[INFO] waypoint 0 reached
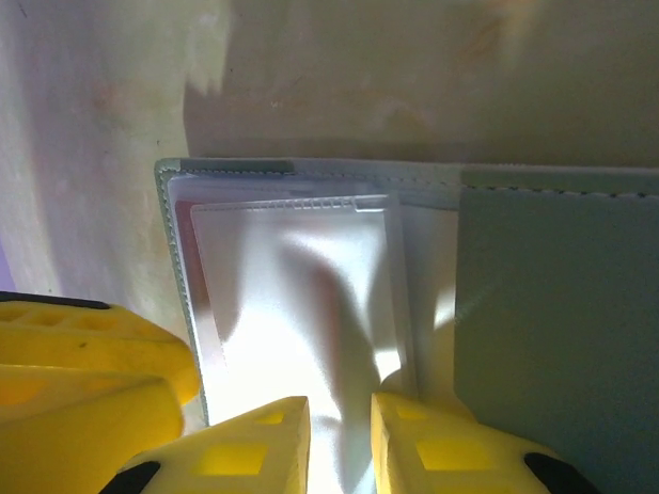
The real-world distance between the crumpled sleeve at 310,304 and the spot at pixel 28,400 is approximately 5.6 centimetres.
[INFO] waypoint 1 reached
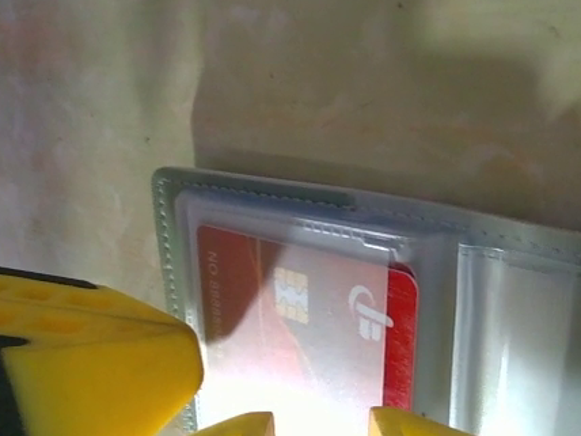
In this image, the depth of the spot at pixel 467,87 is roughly 8.7 centimetres.
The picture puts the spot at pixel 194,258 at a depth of 12.6 centimetres.
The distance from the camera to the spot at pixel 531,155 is 8.2 centimetres.
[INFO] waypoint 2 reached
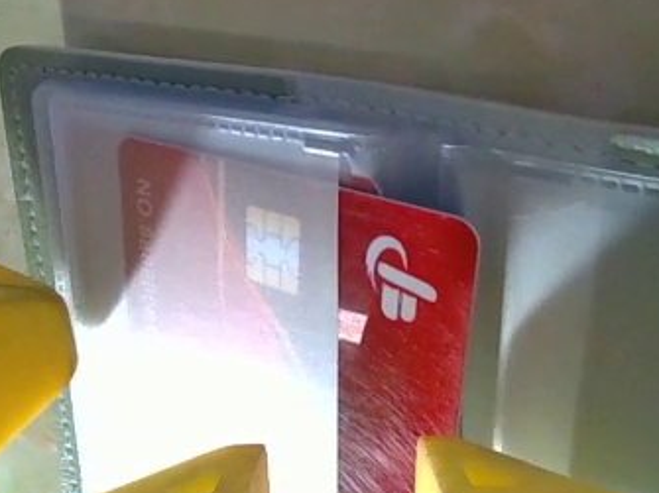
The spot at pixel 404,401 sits 9.7 centimetres from the camera.
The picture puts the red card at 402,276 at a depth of 9.0 centimetres.
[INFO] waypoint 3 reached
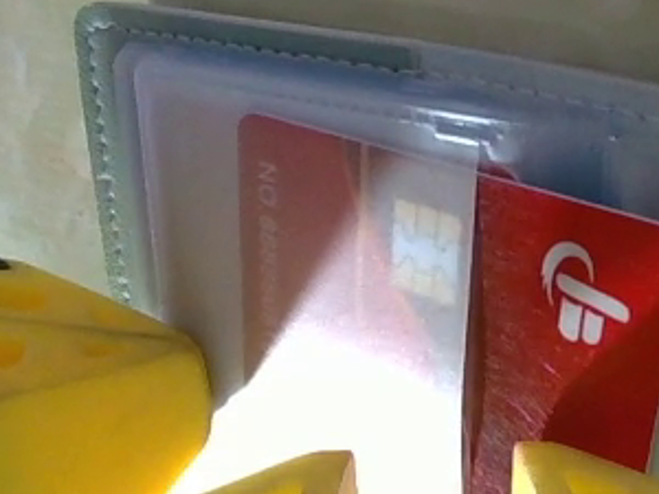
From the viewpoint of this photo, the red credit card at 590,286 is 8.2 centimetres away.
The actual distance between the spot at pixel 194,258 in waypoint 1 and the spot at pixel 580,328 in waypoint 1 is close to 8.2 centimetres.
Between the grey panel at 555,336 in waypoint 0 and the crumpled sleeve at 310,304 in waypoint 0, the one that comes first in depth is the grey panel.
